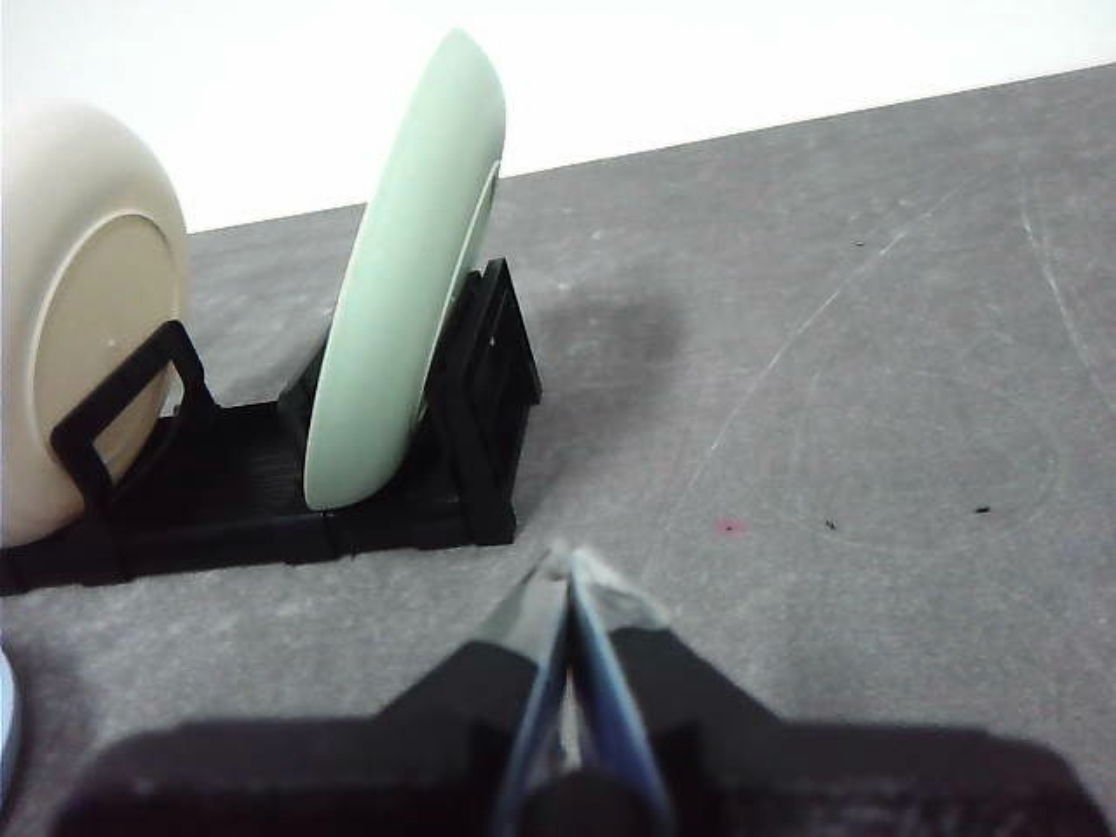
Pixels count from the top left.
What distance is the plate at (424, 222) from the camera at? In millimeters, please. 240 mm
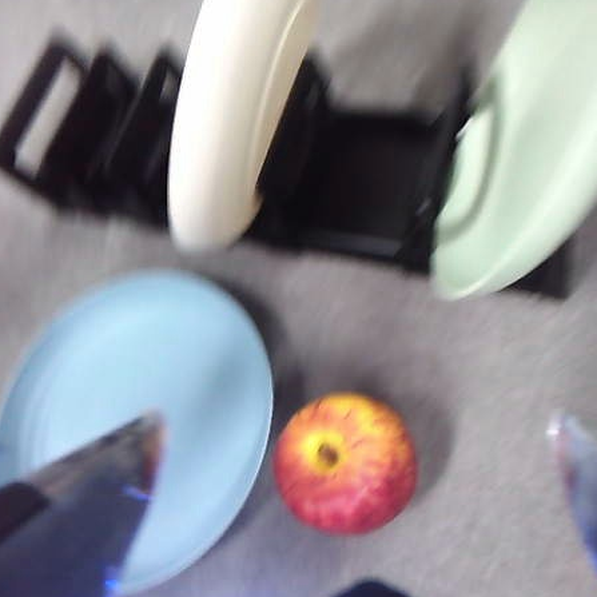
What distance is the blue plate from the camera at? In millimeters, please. 414 mm
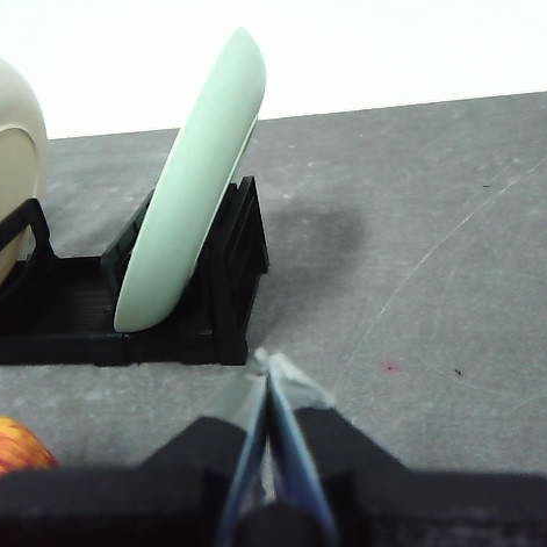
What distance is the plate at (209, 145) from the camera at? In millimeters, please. 244 mm
